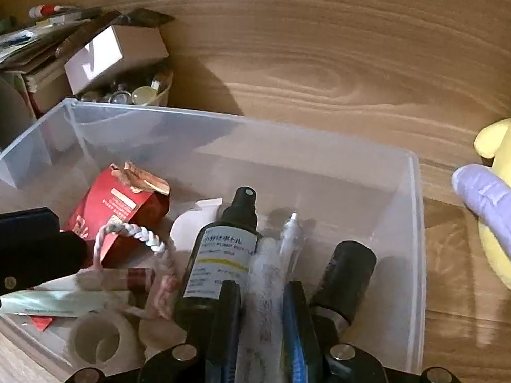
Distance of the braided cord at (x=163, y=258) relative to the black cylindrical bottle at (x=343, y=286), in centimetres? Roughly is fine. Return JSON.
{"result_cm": 11}
